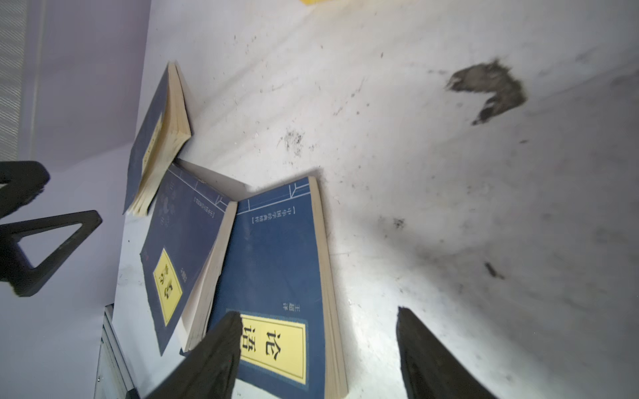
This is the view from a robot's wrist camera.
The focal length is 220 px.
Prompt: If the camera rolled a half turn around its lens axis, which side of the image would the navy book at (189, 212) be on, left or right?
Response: right

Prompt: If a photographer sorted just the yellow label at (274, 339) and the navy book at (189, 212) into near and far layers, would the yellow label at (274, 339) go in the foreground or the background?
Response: the foreground

